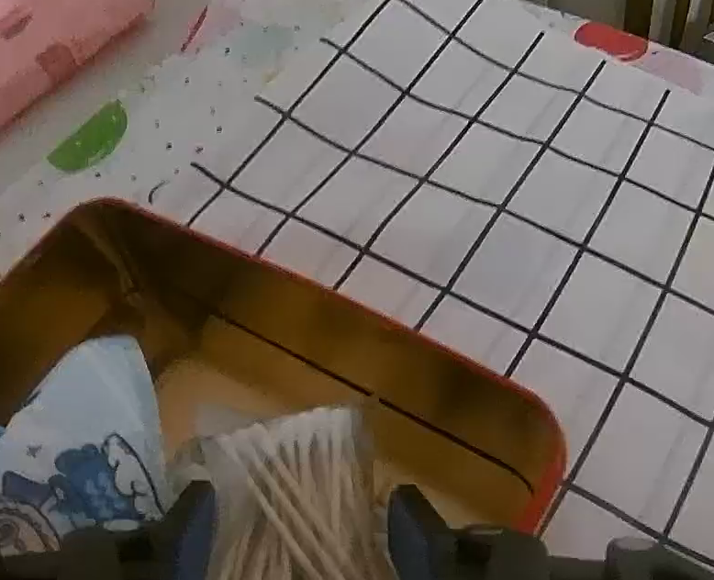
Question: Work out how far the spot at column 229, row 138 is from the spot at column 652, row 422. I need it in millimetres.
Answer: 228 mm

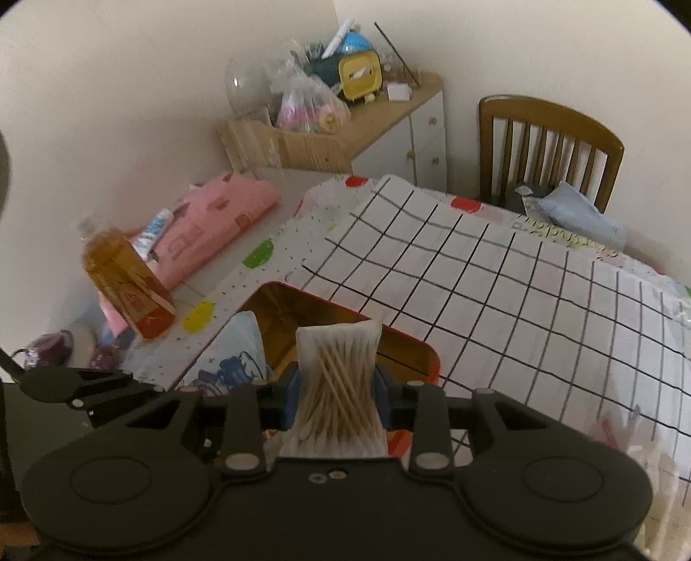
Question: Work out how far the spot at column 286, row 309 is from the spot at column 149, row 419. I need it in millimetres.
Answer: 259 mm

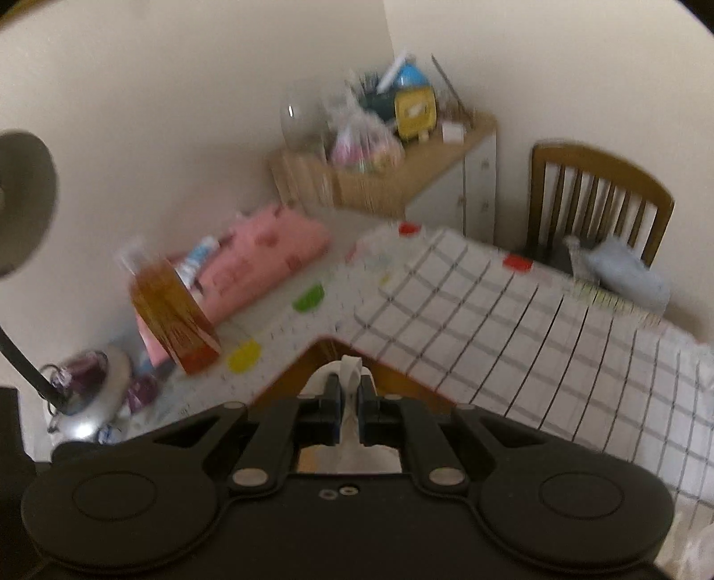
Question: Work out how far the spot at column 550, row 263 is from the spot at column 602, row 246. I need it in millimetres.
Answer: 162 mm

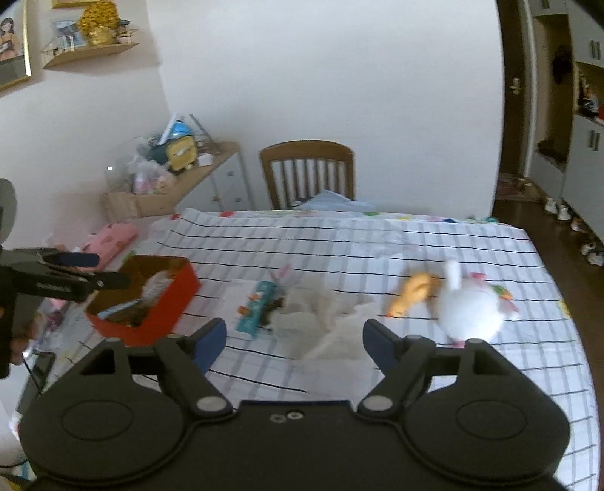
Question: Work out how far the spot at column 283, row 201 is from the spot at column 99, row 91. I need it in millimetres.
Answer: 1037 mm

